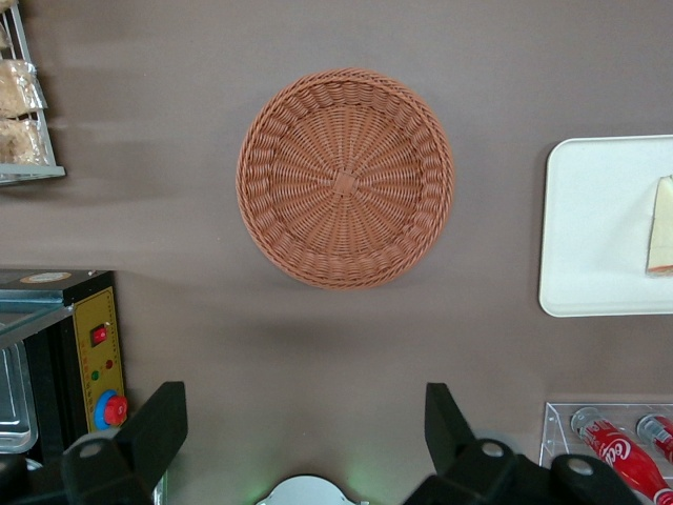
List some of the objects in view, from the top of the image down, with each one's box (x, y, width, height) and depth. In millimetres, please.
1. gray metal rack: [0, 4, 65, 181], 526 mm
2. round wicker basket: [237, 68, 217, 221], 589 mm
3. white rectangular tray: [539, 135, 134, 182], 593 mm
4. black toaster oven: [0, 269, 127, 195], 540 mm
5. red soda bottle: [571, 407, 102, 98], 562 mm

